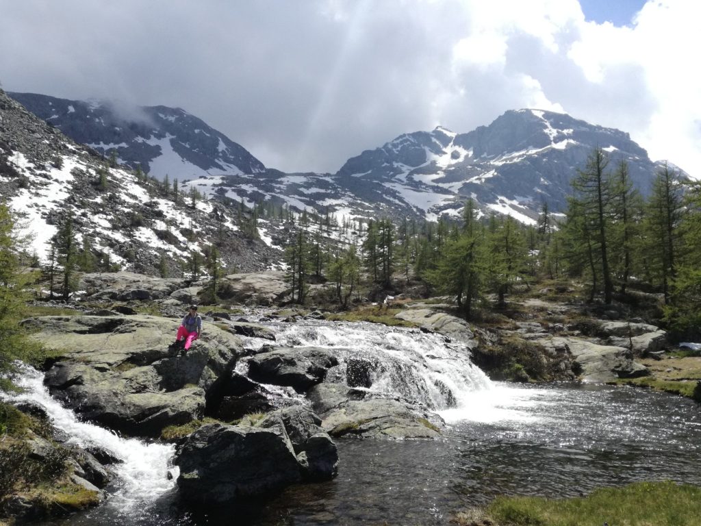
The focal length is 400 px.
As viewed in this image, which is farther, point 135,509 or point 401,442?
point 401,442

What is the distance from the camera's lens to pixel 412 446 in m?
15.2

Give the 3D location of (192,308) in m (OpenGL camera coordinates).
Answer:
(-7.57, -2.18, -19.11)

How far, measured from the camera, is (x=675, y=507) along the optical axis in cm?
936

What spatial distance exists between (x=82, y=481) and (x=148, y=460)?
240 centimetres

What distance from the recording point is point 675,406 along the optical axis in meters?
22.4

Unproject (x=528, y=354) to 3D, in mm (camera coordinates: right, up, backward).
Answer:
(15829, -8112, -35500)

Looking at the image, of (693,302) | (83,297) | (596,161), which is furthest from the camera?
(83,297)

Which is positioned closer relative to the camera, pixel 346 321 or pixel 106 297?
pixel 346 321

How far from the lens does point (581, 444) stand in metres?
15.7

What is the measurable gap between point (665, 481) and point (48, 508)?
16.1 meters

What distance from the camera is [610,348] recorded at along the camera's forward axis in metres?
34.8

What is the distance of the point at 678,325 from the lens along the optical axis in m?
28.5

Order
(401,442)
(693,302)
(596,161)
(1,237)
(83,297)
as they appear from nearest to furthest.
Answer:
(1,237), (401,442), (693,302), (596,161), (83,297)

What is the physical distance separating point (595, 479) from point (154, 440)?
47.9ft

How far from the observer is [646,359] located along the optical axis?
3475 centimetres

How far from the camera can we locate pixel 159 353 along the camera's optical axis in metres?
18.2

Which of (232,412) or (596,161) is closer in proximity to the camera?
(232,412)

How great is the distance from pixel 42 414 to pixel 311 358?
1251 centimetres

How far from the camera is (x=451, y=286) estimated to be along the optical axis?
4984 cm

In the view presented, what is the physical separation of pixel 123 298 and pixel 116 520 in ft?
212

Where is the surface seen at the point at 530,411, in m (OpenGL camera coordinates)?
(9.90, -8.14, -21.95)

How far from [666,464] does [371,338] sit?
21.5 meters
